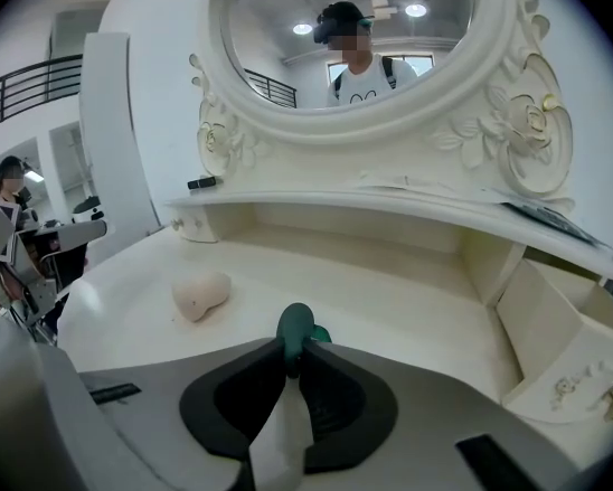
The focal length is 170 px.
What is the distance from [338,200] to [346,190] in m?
0.012

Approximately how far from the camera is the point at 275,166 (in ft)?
0.909

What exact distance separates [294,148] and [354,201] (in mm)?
168

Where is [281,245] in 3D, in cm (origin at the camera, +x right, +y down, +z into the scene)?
(-3.8, 0.0, 25.5)

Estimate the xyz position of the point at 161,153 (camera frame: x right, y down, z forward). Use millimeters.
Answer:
(-558, -369, 482)

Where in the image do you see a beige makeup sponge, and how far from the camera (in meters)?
(201,294), 0.132 meters

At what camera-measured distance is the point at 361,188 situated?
0.464 ft

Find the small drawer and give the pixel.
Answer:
(568, 330)

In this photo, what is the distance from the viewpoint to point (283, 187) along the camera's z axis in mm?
286

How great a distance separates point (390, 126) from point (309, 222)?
0.188 metres

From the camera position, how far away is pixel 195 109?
30.9cm

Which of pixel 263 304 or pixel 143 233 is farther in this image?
pixel 143 233

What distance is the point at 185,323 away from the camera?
130 mm

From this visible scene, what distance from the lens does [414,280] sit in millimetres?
166

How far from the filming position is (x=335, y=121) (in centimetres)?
19.2

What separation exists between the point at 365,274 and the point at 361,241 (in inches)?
3.11

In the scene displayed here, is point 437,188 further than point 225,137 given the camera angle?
No

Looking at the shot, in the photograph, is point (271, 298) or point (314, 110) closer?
point (271, 298)

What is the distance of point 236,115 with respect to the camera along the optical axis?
251 mm
